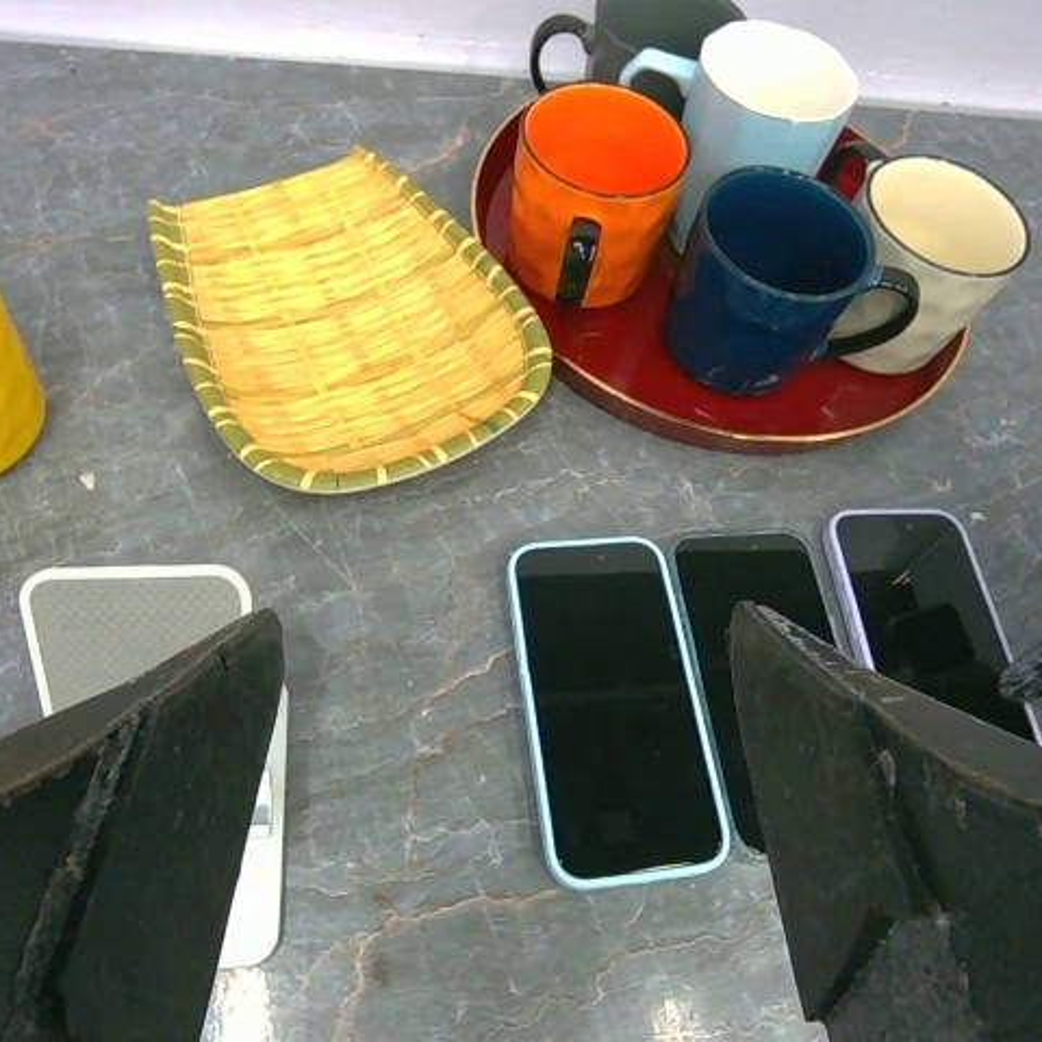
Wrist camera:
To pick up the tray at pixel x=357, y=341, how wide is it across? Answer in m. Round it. 0.17 m
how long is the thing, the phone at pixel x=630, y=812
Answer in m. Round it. 0.15 m
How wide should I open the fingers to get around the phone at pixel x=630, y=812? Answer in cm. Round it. 8 cm
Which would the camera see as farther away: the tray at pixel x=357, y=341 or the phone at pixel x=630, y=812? the tray
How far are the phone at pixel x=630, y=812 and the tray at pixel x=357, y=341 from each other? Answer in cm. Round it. 27 cm
